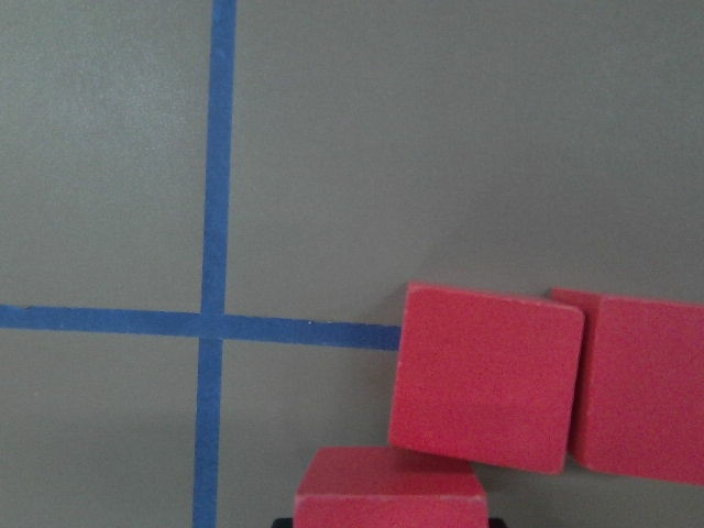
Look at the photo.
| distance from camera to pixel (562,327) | 14.5 cm |
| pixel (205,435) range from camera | 20.9 cm |
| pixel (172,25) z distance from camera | 20.8 cm |
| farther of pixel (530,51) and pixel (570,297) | pixel (530,51) |
